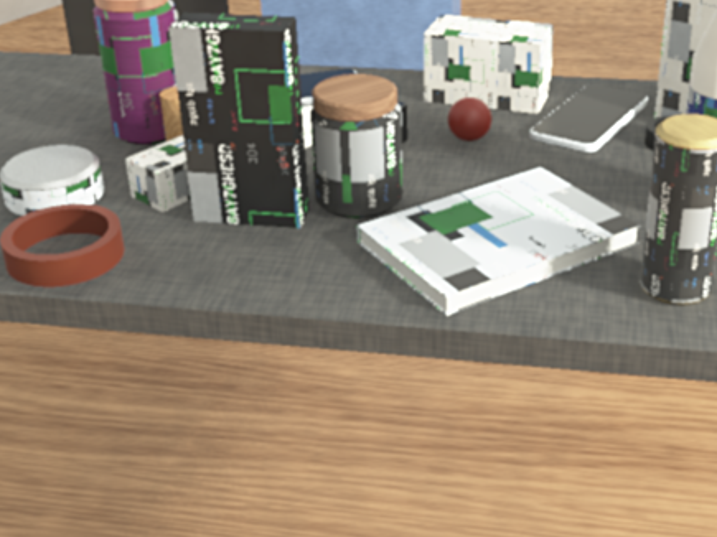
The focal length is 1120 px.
<question>how about the surface at column 315, row 196, is it farther than 80 inches from the camera</question>
<answer>Nope.</answer>
<question>how about the surface at column 157, row 297, is it farther than 80 inches from the camera</question>
<answer>Nope.</answer>
<question>how about the surface at column 14, row 186, is it farther than 20 inches from the camera</question>
<answer>Yep.</answer>
<question>how about the box located at column 488, row 63, is it farther than 100 inches from the camera</question>
<answer>Nope.</answer>
<question>how about the jar located at column 356, row 145, is it farther than 70 inches from the camera</question>
<answer>Nope.</answer>
<question>how about the book located at column 495, row 238, is it farther than 70 inches from the camera</question>
<answer>Nope.</answer>
<question>When you look at this photo, can you tell me which of the two, the surface at column 233, row 130 or the surface at column 15, row 391, is positioned farther away from the camera that took it?</question>
<answer>surface at column 15, row 391</answer>
